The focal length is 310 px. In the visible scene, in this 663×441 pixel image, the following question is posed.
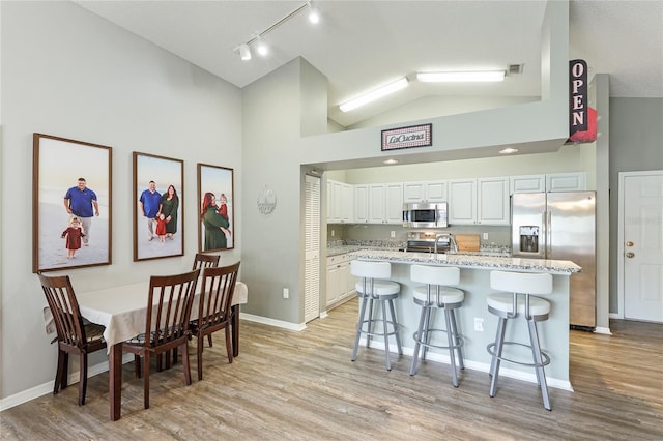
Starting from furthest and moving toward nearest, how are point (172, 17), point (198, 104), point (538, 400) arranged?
point (198, 104), point (172, 17), point (538, 400)

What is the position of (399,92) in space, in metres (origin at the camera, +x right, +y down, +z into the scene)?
(1.19, -2.24, 5.41)

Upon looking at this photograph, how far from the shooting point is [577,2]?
2.80m

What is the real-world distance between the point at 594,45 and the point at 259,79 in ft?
13.3

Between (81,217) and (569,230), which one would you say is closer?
(81,217)

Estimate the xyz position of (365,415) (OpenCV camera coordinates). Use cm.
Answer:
(25, 146, 231)

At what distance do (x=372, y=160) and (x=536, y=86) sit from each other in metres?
3.14

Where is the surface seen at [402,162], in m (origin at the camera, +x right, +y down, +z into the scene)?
(0.86, -0.71, 3.74)

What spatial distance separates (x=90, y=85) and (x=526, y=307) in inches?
171

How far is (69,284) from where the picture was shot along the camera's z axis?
87.0 inches

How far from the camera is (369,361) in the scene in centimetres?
318

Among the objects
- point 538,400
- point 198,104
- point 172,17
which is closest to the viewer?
point 538,400

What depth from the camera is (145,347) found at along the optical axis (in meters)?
2.40

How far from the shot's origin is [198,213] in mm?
3943

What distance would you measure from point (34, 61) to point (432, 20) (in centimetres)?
372

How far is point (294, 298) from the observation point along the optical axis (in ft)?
13.6

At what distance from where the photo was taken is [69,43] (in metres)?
2.76

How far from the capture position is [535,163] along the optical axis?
511 centimetres

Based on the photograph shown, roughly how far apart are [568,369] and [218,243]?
401 cm

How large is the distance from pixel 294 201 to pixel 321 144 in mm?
828

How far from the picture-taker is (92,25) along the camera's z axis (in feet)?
9.59

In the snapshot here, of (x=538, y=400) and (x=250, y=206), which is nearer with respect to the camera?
(x=538, y=400)

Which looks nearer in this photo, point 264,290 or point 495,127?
point 495,127
